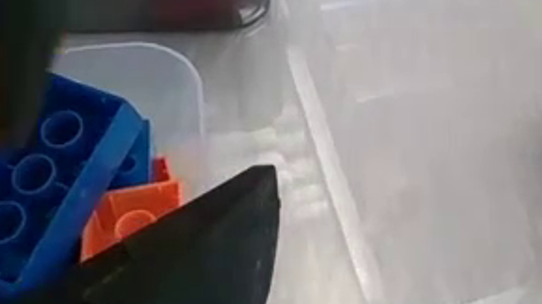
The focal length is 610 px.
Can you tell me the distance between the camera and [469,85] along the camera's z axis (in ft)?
1.05

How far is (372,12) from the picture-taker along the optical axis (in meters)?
0.36

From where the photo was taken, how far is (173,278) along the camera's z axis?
0.07 meters

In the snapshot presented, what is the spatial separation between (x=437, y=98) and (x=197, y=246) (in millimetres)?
259

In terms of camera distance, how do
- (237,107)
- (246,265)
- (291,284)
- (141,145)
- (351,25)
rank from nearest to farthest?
1. (246,265)
2. (141,145)
3. (291,284)
4. (237,107)
5. (351,25)

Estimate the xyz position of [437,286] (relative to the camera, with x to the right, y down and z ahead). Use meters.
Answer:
(0.071, 0.057, 0.257)

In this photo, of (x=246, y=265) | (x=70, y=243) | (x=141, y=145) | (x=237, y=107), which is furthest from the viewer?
(x=237, y=107)

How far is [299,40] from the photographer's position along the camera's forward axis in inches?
13.57

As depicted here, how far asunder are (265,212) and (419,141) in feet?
0.70

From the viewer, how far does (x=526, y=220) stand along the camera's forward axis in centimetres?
27.2

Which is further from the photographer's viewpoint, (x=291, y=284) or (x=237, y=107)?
(x=237, y=107)

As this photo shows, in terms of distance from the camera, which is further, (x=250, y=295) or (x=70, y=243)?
(x=70, y=243)

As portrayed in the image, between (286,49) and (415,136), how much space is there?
0.09 meters

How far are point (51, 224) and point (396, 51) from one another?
8.17 inches

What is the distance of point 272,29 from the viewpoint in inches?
13.79

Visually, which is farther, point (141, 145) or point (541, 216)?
point (541, 216)

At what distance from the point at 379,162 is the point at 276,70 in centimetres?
7.9

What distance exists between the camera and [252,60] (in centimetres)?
33.6

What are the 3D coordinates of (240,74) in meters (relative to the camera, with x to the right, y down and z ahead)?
(-0.015, -0.042, 0.331)

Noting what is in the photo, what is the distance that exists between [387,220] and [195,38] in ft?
0.49

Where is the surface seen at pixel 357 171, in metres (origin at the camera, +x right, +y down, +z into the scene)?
(0.042, 0.009, 0.292)

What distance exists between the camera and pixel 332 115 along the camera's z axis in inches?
12.30

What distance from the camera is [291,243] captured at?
0.27 m
